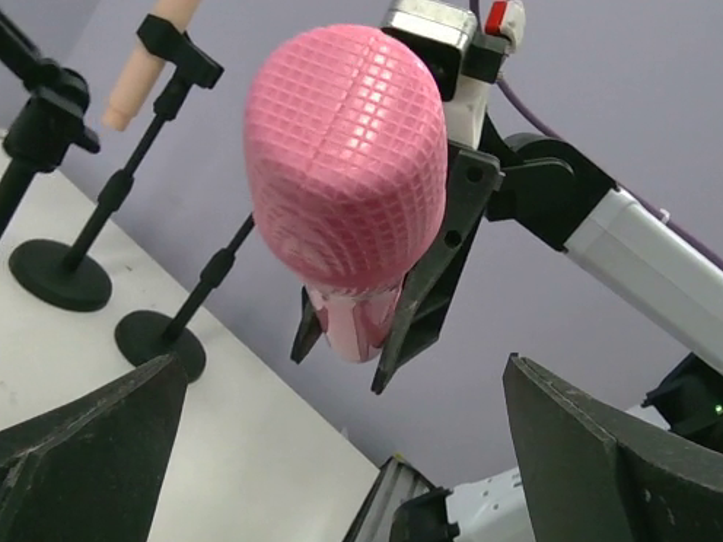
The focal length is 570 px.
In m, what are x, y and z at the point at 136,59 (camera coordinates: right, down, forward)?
(-0.220, -0.207, 0.567)

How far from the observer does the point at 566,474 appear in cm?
10.2

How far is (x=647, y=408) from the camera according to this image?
46.5 centimetres

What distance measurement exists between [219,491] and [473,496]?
0.803 ft

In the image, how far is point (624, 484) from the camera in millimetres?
80

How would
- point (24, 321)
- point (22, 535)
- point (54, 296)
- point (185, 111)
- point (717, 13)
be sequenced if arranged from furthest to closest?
1. point (185, 111)
2. point (717, 13)
3. point (54, 296)
4. point (24, 321)
5. point (22, 535)

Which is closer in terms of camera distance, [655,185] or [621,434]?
[621,434]

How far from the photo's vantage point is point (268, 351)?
842mm

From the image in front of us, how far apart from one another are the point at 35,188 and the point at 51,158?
2.055 feet

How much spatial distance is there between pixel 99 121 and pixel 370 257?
2.848 ft

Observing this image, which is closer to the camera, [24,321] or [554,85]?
[24,321]

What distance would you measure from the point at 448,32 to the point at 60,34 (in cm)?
75.3

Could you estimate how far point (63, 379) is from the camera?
53.1cm

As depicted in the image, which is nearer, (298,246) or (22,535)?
(22,535)

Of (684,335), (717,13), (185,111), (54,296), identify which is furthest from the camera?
(185,111)

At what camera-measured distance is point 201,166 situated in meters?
0.831

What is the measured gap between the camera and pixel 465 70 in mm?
280

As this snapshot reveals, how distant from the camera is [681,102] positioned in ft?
2.192

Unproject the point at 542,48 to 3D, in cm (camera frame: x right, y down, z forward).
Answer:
(21.9, -26.8, 69.8)

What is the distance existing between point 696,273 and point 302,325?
0.927 feet

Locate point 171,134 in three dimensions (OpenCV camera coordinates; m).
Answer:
(-0.275, -0.196, 0.836)

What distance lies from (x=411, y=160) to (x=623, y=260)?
32.4 cm

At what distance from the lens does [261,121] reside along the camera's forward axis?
10.5 centimetres
